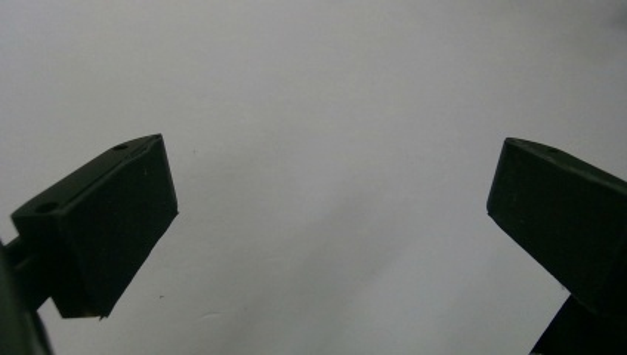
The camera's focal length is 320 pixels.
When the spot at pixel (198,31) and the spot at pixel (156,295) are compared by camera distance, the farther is the spot at pixel (198,31).
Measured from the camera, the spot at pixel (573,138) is 23.6cm away.
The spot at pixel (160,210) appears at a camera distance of 8.4cm.
